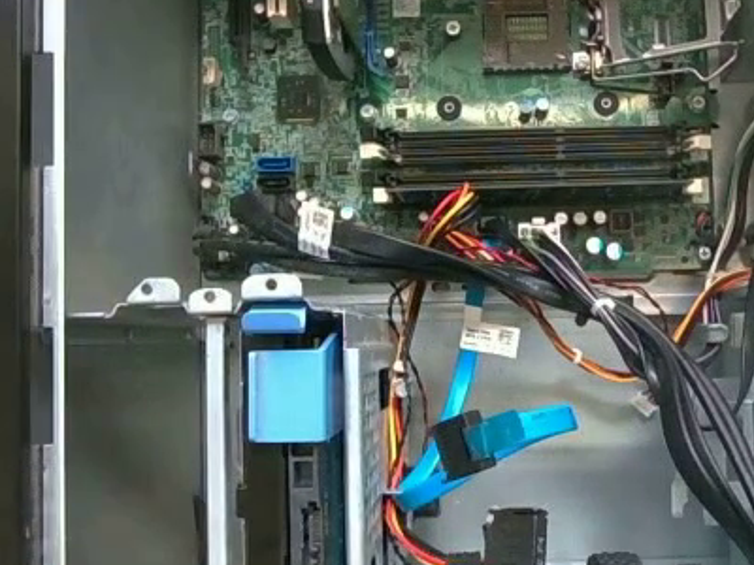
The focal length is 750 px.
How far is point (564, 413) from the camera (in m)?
0.25
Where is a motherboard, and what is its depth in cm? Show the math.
Position in the image: (438, 17)
Opposite edges: (202, 49), (728, 59)
Span in the image = √((728 - 202)² + (59 - 49)²) = 526 px
Physical span ≈ 24.8 cm
Distance = focal length × physical span / span in the image = 750 × 24.8 / 526 = 35.4 cm
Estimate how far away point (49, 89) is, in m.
0.20
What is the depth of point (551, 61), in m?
0.36
